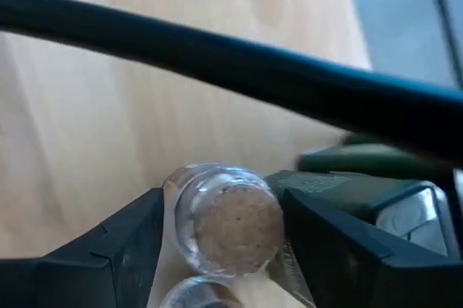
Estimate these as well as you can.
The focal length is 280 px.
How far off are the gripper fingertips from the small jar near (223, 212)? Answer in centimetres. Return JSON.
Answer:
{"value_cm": 1.6}
